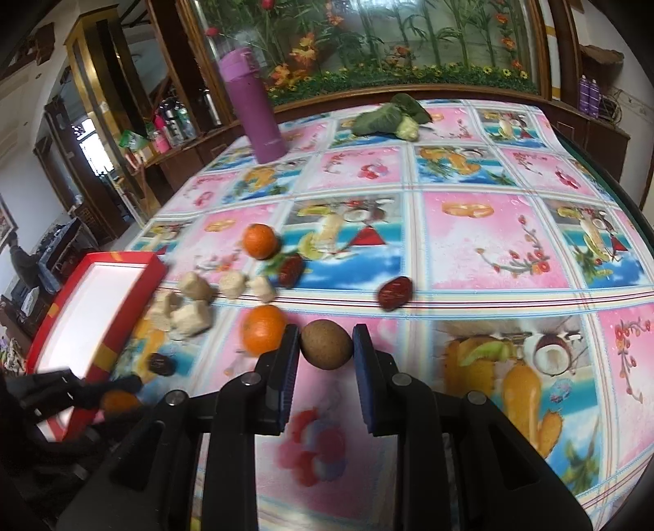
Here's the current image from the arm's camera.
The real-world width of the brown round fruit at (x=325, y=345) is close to 26mm.
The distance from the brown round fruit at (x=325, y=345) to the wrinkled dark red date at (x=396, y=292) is 65mm.
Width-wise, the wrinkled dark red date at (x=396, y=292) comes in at 17mm.
